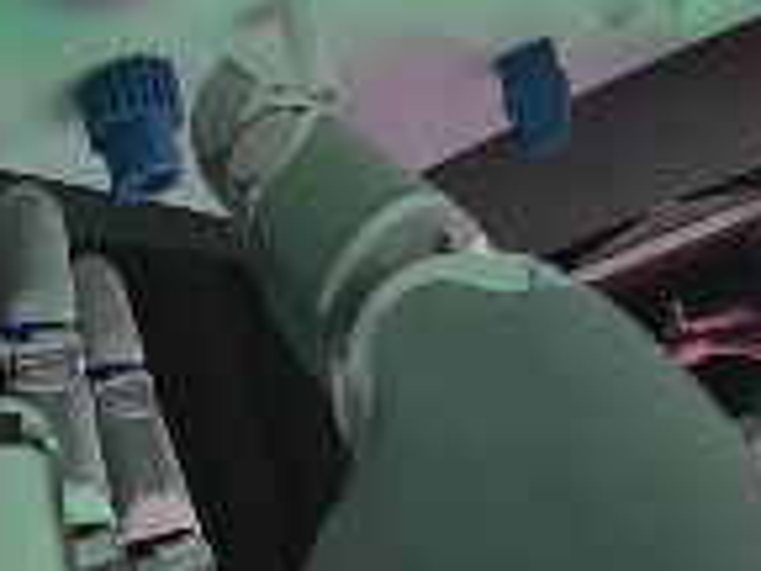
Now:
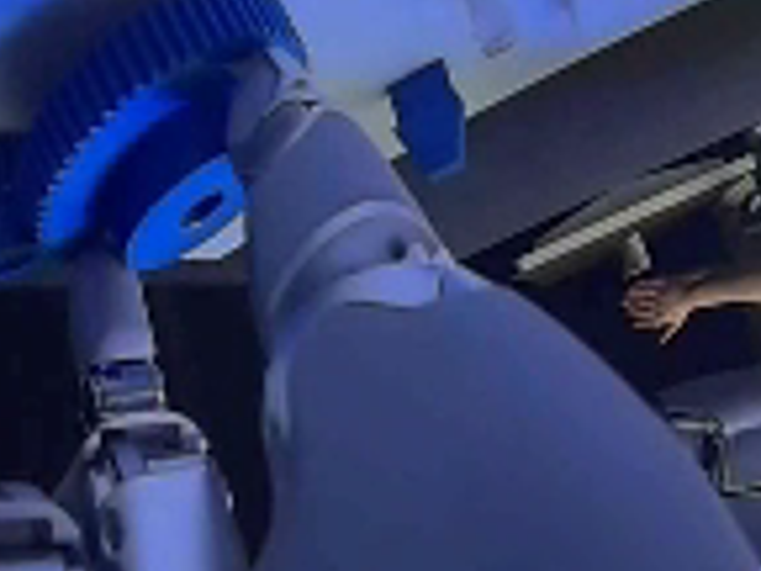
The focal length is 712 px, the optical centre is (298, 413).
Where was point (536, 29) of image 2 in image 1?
[649, 8]
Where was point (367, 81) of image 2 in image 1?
[485, 51]
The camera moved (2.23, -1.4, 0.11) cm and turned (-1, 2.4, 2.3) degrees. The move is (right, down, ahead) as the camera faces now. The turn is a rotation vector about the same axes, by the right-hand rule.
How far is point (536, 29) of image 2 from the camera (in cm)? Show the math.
Same point in image 1: (649, 8)
Lens distortion: too large to triangulate
Depth by eye ~ 19.2 cm
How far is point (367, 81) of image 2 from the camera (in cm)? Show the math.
Same point in image 1: (485, 51)
Lens distortion: too large to triangulate
Depth by eye ~ 18.9 cm
